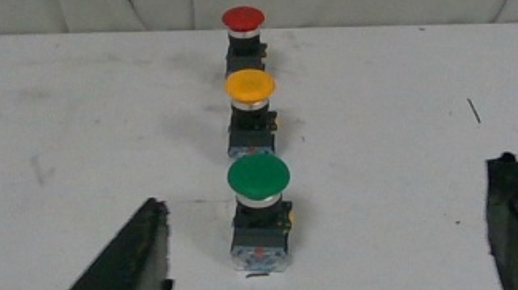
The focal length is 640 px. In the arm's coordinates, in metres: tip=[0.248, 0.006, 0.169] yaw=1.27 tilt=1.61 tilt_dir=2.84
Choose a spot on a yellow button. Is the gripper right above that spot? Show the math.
Yellow button: at (249, 110)
Spot straight below the gripper: below the image
Error right in the image ≈ -0.015 m
Error up in the image ≈ 0.324 m
Image right, in the arm's axes = (cos(yaw), sin(yaw)) = (cos(1.27), sin(1.27)) = (0.296, 0.955)
Image up, in the arm's axes = (-sin(yaw), cos(yaw)) = (-0.955, 0.296)
Move = error right × image right + error up × image up = -0.015 × (0.296, 0.955) + 0.324 × (-0.955, 0.296) = (-0.314, 0.082) m
New position = tip + move = (0.248, 0.006) + (-0.314, 0.082) = (-0.066, 0.088) m
Distance to move = √((-0.314)² + 0.082²) = 0.325 m
Lined up (within 0.02 m)? 0.325 ≥ 0.02, so no
